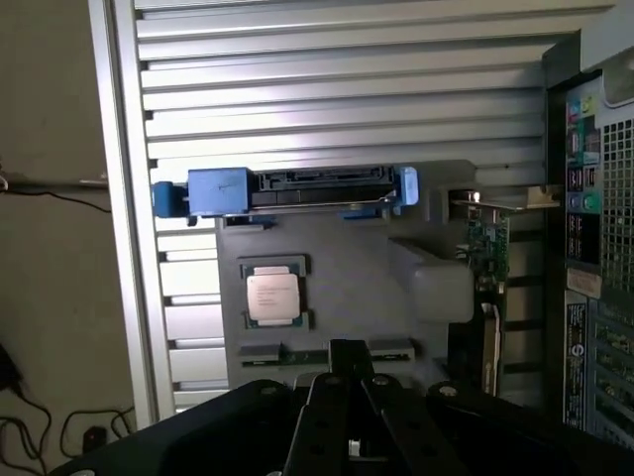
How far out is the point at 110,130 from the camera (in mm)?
322

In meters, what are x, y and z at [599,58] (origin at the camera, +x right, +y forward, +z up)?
(0.179, 0.244, 0.117)

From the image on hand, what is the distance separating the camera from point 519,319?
33.6 cm

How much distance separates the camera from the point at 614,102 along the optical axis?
25.1 centimetres

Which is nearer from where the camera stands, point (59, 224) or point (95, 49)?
point (95, 49)

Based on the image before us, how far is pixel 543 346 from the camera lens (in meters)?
0.34

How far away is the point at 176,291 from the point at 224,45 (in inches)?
8.25

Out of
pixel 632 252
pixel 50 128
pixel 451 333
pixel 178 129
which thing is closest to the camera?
pixel 632 252

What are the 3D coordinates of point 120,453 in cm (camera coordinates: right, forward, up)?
(-3.9, 7.6, -4.1)

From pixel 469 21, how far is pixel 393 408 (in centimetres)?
32.3

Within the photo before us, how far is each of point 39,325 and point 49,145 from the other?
1.823ft

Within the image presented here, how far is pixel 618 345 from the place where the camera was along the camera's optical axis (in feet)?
0.92

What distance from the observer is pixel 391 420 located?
0.09m

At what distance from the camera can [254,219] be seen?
1.033 feet

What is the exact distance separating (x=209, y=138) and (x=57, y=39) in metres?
1.13

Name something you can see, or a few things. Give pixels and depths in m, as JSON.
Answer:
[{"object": "counter", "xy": [347, 59], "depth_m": 0.316}, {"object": "holder", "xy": [347, 269], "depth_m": 0.327}, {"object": "green card", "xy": [485, 249], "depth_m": 0.268}, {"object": "blue-bracketed hard drive", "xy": [298, 189], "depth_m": 0.174}]

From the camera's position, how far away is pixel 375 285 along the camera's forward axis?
0.33m

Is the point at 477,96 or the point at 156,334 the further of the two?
the point at 156,334
